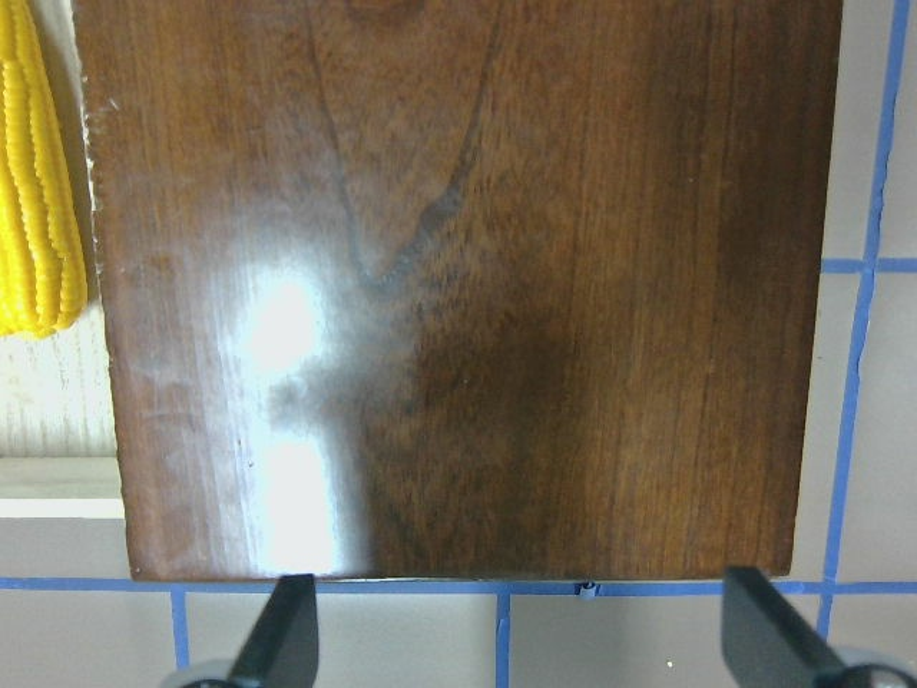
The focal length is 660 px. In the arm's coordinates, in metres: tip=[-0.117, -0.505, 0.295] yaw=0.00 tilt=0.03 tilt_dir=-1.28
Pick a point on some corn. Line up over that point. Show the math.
Corn: pixel (43, 271)
Where the gripper would land: (495, 465)
Offset right in the image ≈ -0.194 m
Offset up in the image ≈ 0.074 m
Image right, in the arm's axes = (cos(yaw), sin(yaw)) = (cos(0.00), sin(0.00)) = (1.000, 0.000)
Image up, in the arm's axes = (-sin(yaw), cos(yaw)) = (0.000, 1.000)
Move = offset right * image right + offset up * image up = -0.194 * (1.000, 0.000) + 0.074 * (0.000, 1.000) = (-0.194, 0.074) m
Goal = tip + move = (-0.117, -0.505) + (-0.194, 0.074) = (-0.311, -0.431) m
Distance to move = sqrt((-0.194)^2 + 0.074^2) = 0.208 m
Lined up before the move (within 0.02 m)? 0.208 >= 0.02, so no
